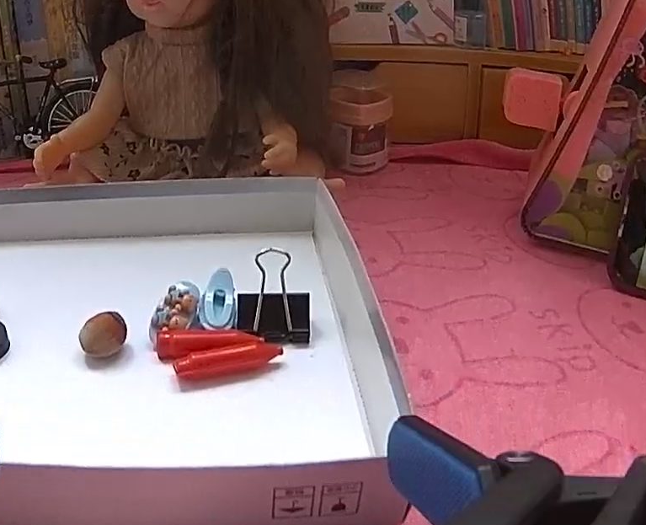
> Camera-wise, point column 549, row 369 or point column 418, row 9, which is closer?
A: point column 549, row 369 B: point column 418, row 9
A: point column 549, row 369
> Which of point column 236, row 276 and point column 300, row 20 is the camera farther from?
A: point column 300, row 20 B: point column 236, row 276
A: point column 300, row 20
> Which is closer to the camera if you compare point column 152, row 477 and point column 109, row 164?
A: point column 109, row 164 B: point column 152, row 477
B: point column 152, row 477
